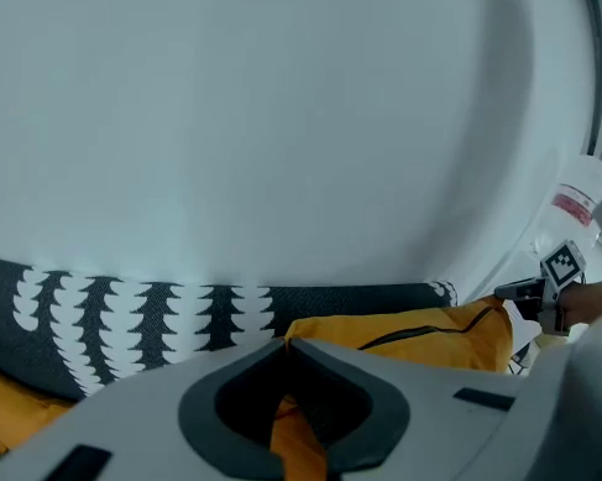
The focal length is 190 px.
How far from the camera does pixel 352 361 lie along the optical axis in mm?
77

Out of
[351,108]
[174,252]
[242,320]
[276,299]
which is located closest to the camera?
[351,108]

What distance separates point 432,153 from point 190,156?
0.793 ft

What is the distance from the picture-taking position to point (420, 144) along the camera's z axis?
170mm

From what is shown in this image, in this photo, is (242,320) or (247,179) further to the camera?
(242,320)

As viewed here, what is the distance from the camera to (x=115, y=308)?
0.13 m

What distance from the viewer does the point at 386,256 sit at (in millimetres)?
263

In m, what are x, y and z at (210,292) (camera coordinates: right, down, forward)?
(-0.099, 0.057, 0.186)

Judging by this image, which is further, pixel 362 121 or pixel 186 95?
pixel 362 121

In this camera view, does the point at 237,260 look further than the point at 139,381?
Yes

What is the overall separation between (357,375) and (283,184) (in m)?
0.14

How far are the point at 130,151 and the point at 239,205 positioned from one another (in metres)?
0.10

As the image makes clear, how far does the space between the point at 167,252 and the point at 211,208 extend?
66 millimetres

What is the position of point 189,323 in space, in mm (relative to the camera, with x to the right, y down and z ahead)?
(-110, 83, 158)

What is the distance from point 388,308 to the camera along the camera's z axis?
10.98 inches

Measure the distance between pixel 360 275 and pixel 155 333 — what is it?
26.6 cm

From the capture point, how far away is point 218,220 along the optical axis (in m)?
0.15

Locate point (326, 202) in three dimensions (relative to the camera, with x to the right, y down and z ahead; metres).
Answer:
(0.025, -0.037, 0.178)

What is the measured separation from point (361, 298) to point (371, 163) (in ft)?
0.62

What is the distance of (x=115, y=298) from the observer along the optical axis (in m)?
0.13

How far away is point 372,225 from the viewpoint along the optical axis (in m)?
0.22

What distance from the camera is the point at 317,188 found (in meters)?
0.17

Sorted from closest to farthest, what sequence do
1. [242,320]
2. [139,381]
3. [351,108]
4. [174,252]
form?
[139,381] < [351,108] < [174,252] < [242,320]
